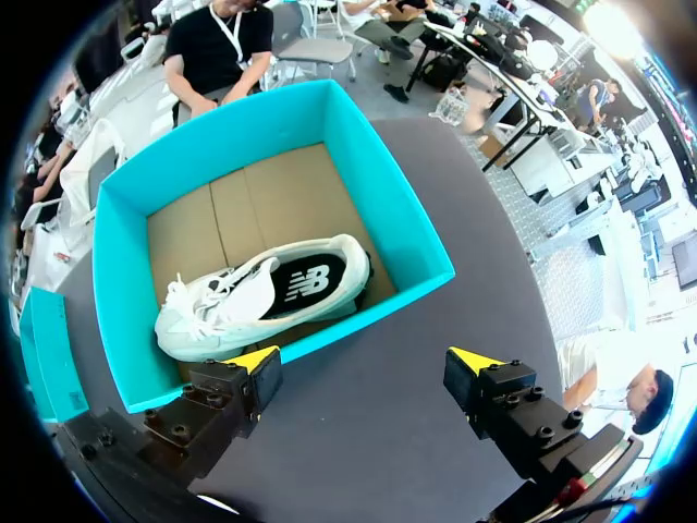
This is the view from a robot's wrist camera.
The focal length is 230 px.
Is the camera more than 30 centimeters away from the surface at 529,357? yes
Which is closer to the camera if you compare the white shoe at 261,295 and the surface at 303,337? white shoe at 261,295
Find the depth of the surface at 418,401. In cm, please. Leave out the unit. 29.8
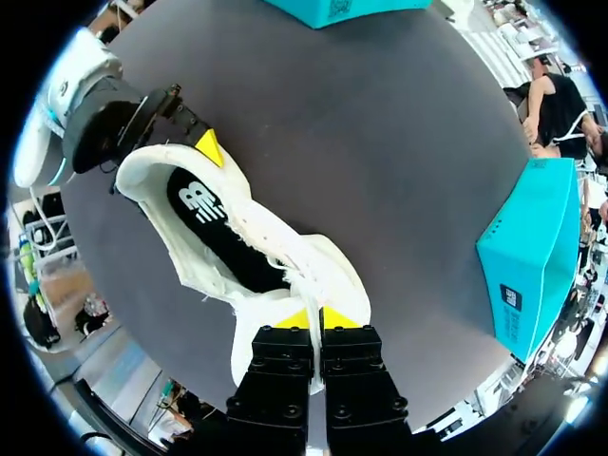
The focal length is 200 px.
Is the camera more than 50 centimeters away from the surface at 413,199? no
Which is closer to the camera if you compare the surface at 414,336 and the black insole at 223,233? black insole at 223,233
Find the depth of the surface at 206,254. In cm, please. Leave out the unit. 17.7
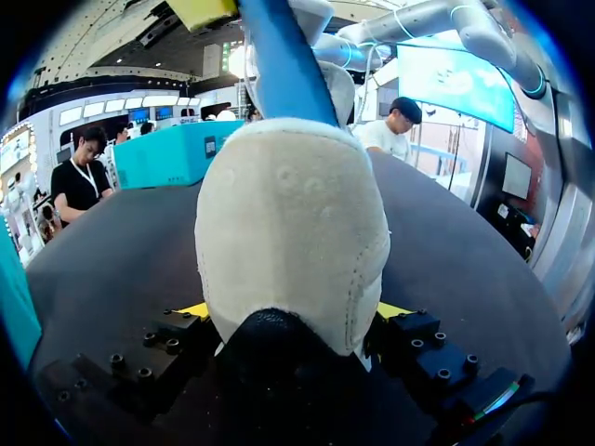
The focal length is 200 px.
Is the camera more than 8 centimeters away from the surface at 432,303? yes
Which is closer to the camera if you compare the surface at 437,210 and the surface at 412,99? surface at 437,210
Find the depth of the surface at 229,89. In cm, please. Leave out the unit. 489.9
